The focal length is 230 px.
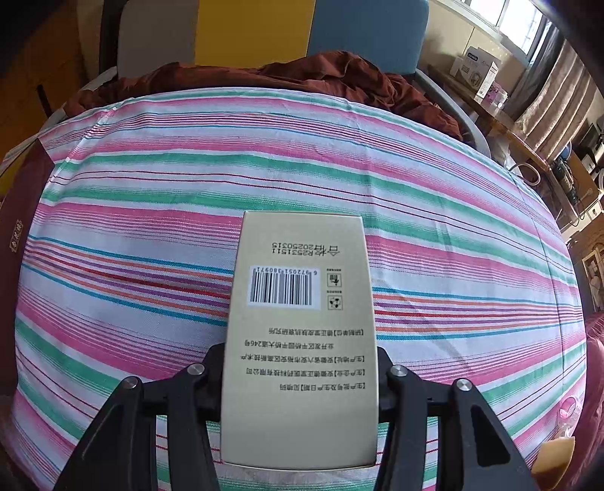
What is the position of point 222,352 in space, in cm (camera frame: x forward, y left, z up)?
(9.1, 3.2, -3.8)

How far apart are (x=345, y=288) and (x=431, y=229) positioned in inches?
5.34

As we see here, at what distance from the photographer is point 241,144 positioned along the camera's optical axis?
0.598 ft

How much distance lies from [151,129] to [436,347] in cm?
32.7

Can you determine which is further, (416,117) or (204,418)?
(416,117)

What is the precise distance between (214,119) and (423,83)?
28.15 inches

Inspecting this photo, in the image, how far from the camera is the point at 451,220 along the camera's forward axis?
18.1cm

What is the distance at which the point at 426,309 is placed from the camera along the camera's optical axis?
138 millimetres

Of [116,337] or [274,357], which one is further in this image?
[116,337]

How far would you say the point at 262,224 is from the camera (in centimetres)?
9.4

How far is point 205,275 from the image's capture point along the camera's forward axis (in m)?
0.129

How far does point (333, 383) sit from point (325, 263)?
0.043 m

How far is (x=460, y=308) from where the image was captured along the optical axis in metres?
0.142

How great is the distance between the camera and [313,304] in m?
0.079

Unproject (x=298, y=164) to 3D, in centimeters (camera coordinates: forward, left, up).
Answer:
(17.9, -0.1, 8.2)

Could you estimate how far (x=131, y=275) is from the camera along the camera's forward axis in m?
0.120

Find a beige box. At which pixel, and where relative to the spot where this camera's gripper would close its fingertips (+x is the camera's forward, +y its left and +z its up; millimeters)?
[302, 340], offset (-56, -1, 11)

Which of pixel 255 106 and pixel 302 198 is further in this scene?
pixel 255 106
